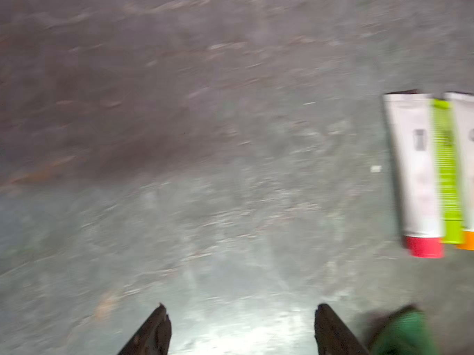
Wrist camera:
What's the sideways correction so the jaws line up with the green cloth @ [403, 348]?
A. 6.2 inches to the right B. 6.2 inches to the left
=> A.
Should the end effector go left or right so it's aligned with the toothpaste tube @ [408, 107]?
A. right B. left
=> A.
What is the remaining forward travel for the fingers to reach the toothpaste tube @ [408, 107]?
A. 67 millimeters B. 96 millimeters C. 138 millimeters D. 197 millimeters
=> D.
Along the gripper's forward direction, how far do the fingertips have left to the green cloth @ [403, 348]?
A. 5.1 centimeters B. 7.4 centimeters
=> B.
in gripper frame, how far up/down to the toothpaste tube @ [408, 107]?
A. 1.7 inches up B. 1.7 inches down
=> A.
